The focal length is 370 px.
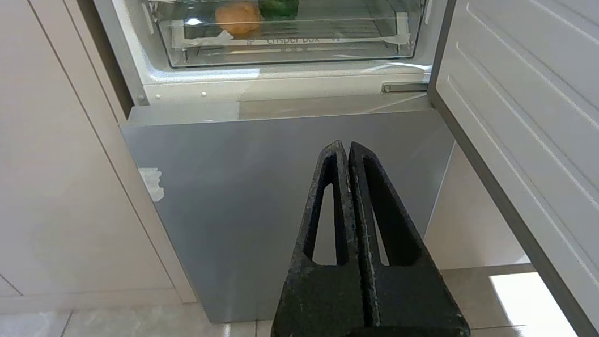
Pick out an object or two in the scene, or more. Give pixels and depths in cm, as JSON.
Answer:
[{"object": "fridge drawer", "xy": [292, 16], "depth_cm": 69.3}, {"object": "potato", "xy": [238, 18], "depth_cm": 67.8}, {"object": "open fridge door", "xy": [564, 108], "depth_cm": 32.8}]

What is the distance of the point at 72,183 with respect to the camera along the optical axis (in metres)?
0.840

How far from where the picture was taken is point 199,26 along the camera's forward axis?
663mm

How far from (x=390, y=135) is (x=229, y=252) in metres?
0.487

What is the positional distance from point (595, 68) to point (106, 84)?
71.6cm

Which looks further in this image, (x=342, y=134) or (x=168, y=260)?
(x=168, y=260)

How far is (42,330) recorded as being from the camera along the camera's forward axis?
1180 millimetres

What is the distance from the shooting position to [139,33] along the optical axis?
24.17 inches

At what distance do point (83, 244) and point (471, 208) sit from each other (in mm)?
1038

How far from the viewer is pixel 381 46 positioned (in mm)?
692

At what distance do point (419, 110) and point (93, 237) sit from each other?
860mm

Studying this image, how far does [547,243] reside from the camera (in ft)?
1.218

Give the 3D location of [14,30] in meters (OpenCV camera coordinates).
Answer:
(-0.459, -0.222, 0.606)

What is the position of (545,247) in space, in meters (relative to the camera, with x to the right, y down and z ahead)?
(0.259, 0.083, 0.376)

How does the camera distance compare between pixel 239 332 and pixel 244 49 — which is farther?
pixel 239 332

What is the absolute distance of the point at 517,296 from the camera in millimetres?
1201

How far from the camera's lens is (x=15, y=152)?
77.4 cm

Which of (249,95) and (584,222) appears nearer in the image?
(584,222)
